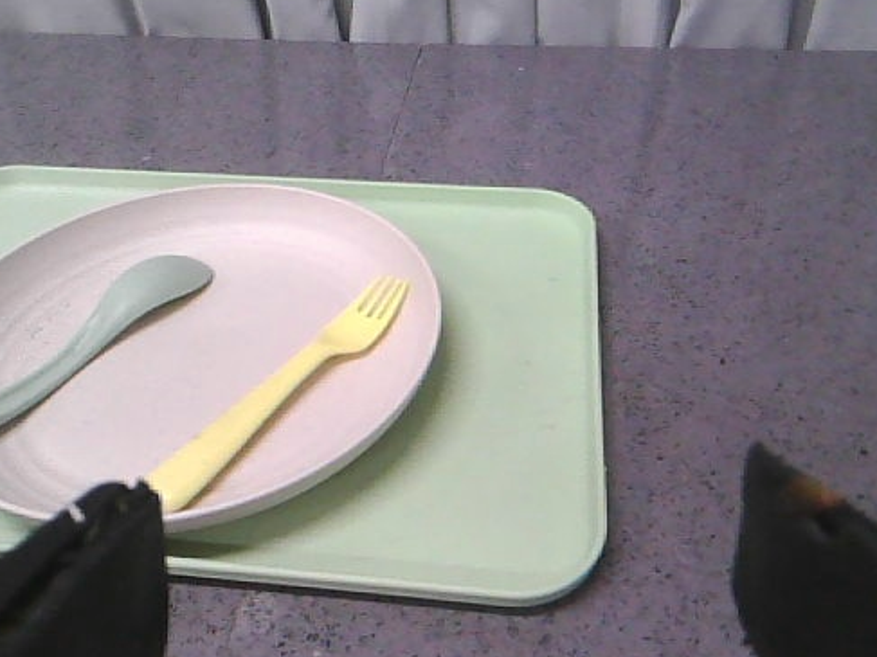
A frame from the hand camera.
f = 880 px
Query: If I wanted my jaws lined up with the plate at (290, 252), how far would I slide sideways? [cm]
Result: left 7.8 centimetres
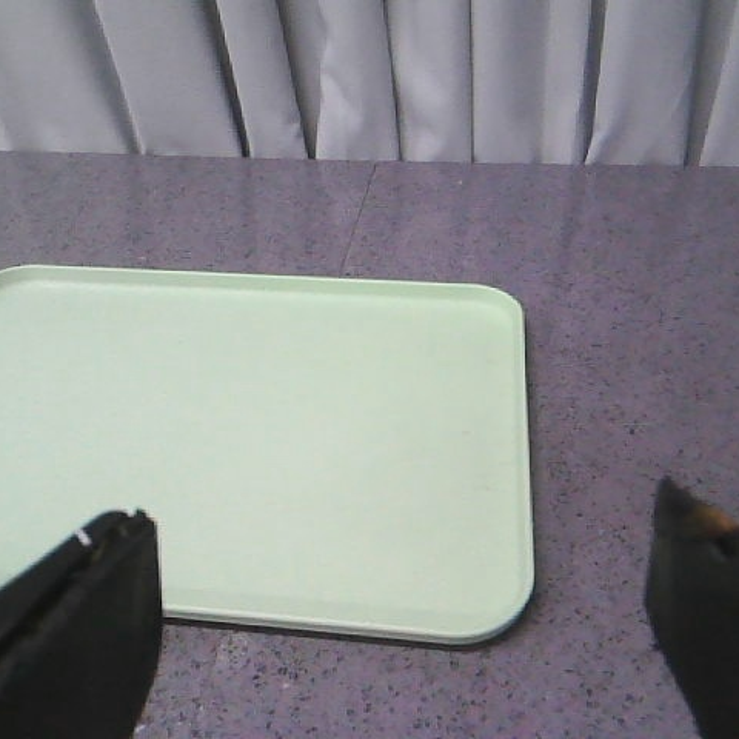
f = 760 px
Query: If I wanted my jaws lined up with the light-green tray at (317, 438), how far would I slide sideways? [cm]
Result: left 4.0 centimetres
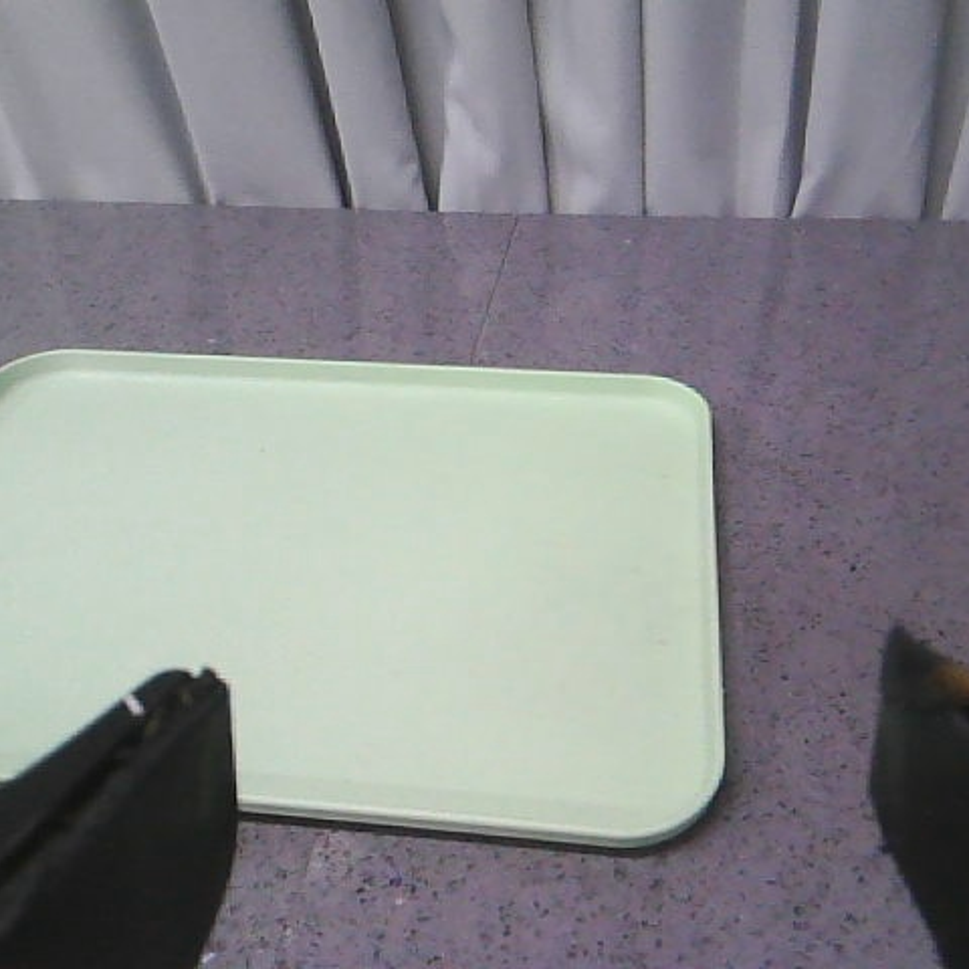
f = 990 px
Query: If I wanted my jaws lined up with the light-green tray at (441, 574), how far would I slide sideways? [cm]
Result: left 4.0 centimetres
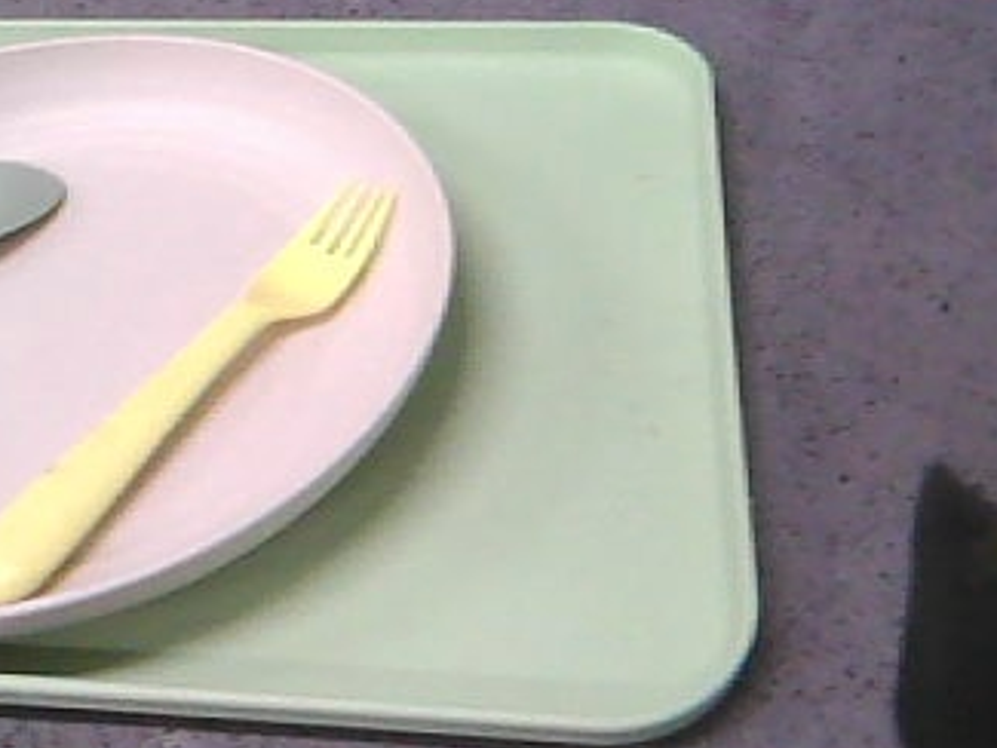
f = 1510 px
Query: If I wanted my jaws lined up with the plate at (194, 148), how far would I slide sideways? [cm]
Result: left 6.2 centimetres
